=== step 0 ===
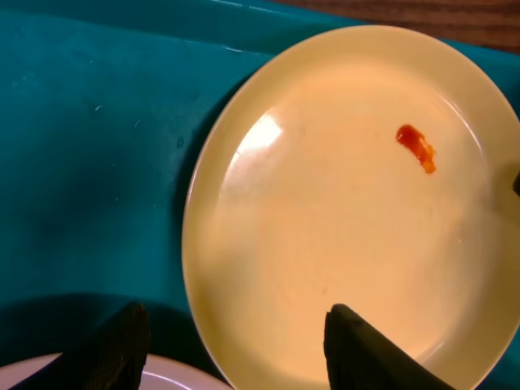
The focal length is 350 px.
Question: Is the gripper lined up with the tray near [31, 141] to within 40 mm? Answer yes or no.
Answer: no

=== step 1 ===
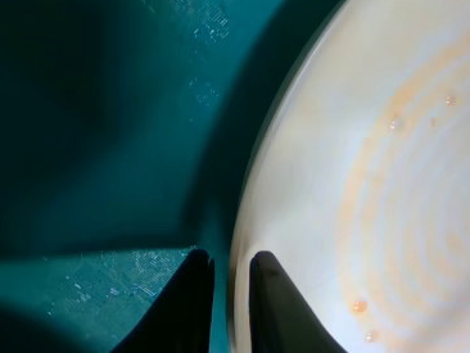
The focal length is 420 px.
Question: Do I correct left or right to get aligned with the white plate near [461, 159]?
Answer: right

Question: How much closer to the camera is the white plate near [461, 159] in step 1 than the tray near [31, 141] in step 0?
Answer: 23 mm

